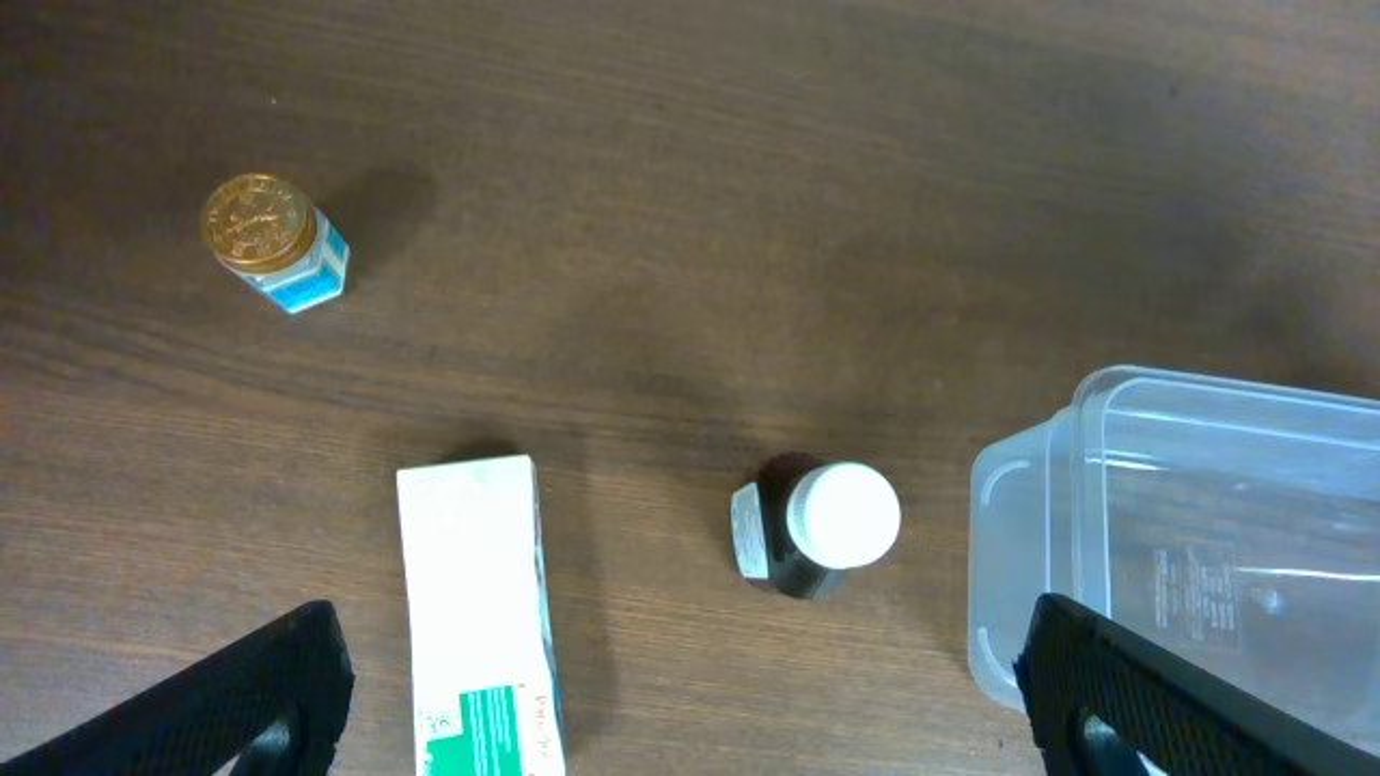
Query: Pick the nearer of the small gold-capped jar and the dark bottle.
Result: the dark bottle
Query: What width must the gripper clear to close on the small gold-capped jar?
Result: 3.9cm
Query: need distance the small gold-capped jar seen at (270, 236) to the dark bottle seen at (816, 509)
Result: 22.7cm
